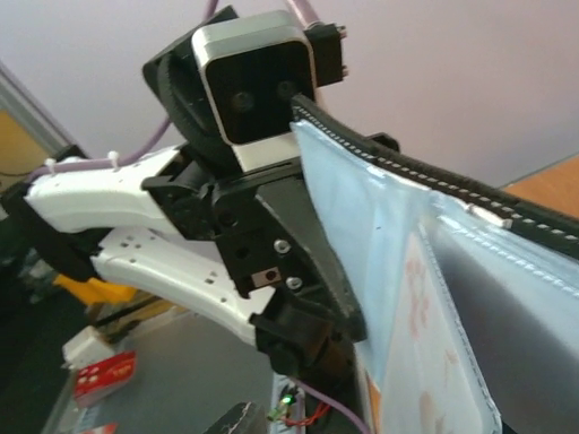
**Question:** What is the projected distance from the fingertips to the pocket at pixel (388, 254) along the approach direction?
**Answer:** About 4.2 cm

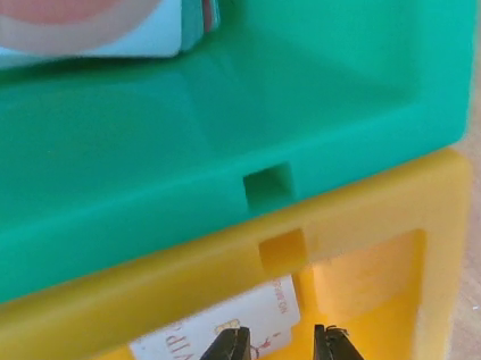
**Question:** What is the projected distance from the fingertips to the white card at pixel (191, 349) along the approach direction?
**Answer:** About 4.5 cm

